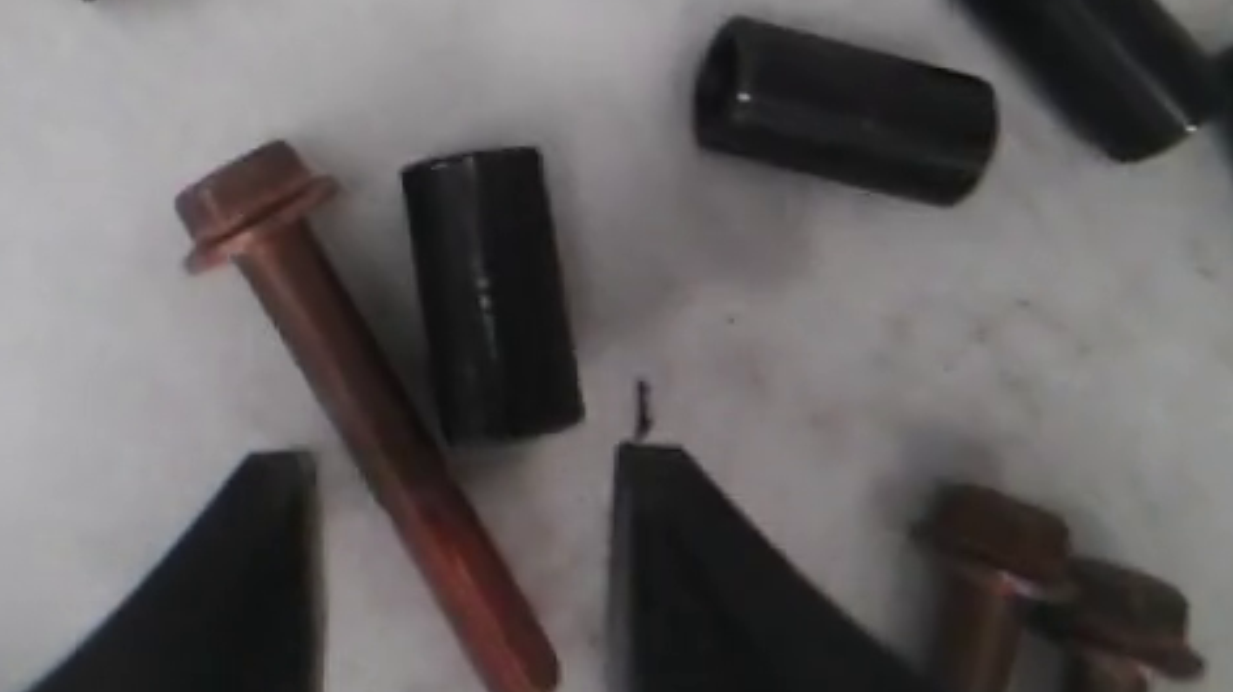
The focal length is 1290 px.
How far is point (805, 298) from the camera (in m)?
0.160
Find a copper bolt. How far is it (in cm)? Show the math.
Pixel: (246, 210)
Endpoints: (223, 171), (529, 604)
Span in pixels = √((529 - 223)² + (604 - 171)²) = 530 px
Real span ≈ 6.0 cm
Depth = focal length · real span / span in pixels = 1290 · 6.0 / 530 = 14.6 cm
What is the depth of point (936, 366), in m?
0.163
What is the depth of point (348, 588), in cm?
14.9
